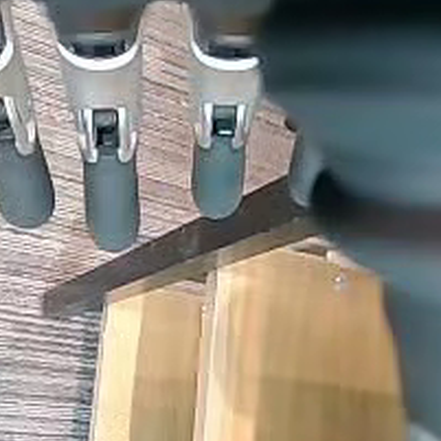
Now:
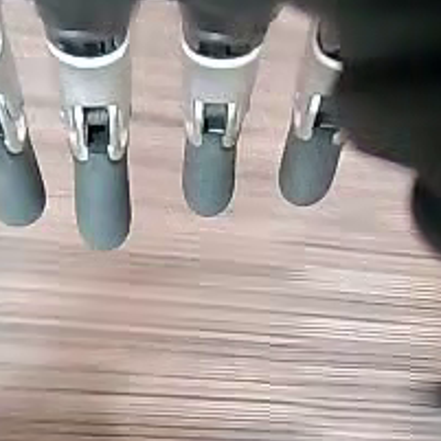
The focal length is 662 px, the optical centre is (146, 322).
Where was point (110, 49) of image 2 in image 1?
on the gripper
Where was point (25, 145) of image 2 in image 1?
on the gripper
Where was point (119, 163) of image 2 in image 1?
on the gripper
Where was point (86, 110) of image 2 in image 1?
on the gripper
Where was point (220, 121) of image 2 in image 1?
on the gripper
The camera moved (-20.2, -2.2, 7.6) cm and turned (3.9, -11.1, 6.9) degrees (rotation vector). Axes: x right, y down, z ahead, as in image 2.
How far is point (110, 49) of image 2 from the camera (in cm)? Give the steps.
Same point in image 1: it moves with the camera, so can't triangulate
Estimated depth: about 10.9 cm
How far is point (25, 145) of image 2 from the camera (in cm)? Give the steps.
Same point in image 1: it moves with the camera, so can't triangulate
Estimated depth: about 15.0 cm
